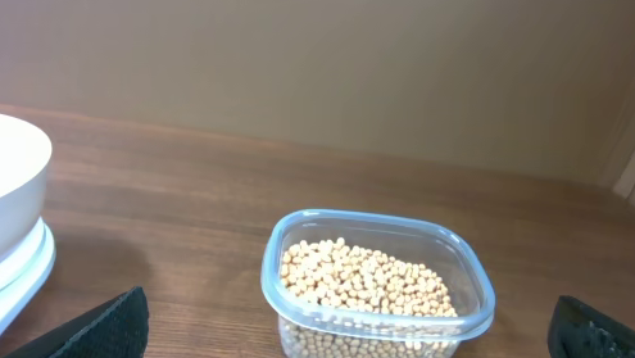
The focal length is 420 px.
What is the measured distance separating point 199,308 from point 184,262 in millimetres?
57

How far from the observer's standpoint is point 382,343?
0.879ft

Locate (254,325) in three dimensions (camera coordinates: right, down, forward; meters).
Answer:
(-0.047, 0.112, 0.329)

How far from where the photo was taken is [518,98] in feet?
1.972

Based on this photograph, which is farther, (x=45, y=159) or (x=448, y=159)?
(x=448, y=159)

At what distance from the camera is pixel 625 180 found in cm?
65.0

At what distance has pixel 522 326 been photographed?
1.186ft

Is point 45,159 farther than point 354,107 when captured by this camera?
No

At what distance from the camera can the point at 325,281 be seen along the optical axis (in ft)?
0.943

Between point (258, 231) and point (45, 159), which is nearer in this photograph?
point (45, 159)

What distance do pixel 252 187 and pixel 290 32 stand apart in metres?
0.219

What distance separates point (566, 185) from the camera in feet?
2.148

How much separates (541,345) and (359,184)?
0.929ft

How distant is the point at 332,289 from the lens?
28.3cm

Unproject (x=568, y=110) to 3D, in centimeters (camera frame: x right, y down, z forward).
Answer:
(39.1, -10.5, 61.1)

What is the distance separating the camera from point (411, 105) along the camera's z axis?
23.99 inches

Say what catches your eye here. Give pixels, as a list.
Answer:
- clear plastic container (377, 295)

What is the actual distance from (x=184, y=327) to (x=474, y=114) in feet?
1.624
